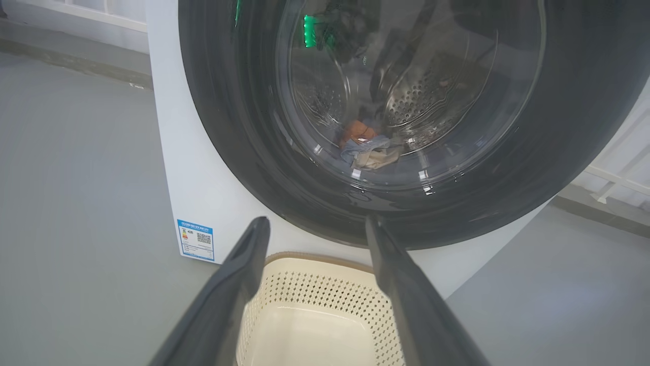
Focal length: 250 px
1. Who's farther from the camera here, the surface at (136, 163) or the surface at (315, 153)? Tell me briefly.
I'd go with the surface at (136, 163).
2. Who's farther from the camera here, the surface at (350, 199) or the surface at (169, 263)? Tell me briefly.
I'd go with the surface at (169, 263).
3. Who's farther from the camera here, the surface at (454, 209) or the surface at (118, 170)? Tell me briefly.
I'd go with the surface at (118, 170).
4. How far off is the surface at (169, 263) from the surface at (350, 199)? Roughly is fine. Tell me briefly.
Approximately 41 centimetres.
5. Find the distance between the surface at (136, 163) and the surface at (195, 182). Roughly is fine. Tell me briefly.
Just about 40 centimetres.
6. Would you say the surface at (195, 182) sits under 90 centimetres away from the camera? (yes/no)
yes
